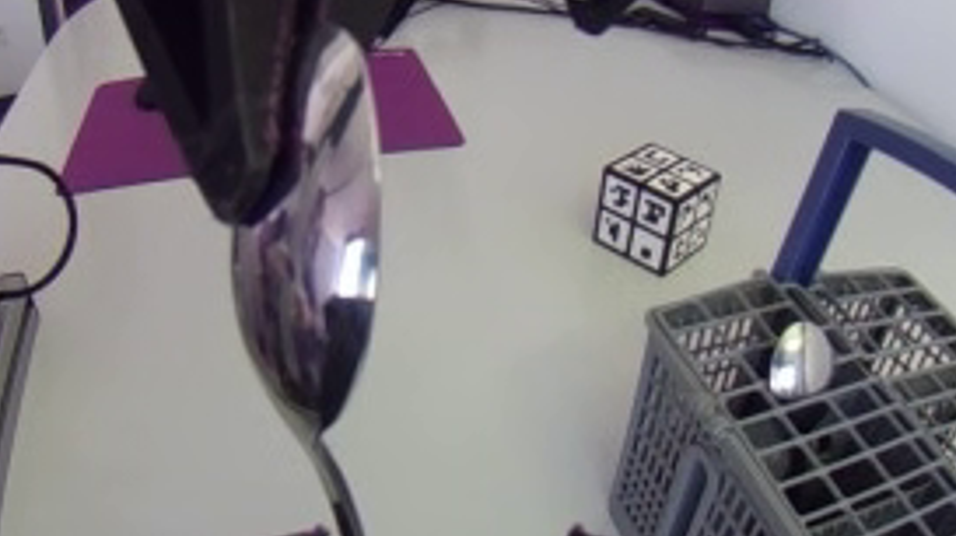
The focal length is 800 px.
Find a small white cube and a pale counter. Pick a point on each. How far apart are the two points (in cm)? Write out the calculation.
Small white cube: at (660, 201), depth ~ 49.8 cm
Pale counter: at (488, 278), depth ~ 51.8 cm
Gap in the image plane ~ 12.1 cm
Depth gap = 51.8 - 49.8 = 2.0 cm
Straight-line distance = sqrt(gap in the image plane**2 + depth gap**2) = sqrt(12.1**2 + 2.0**2) = 12.3 cm
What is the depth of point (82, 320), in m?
0.476
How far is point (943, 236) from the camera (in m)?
0.593
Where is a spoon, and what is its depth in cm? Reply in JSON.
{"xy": [316, 278], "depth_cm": 8.5}
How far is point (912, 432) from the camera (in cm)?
25.4
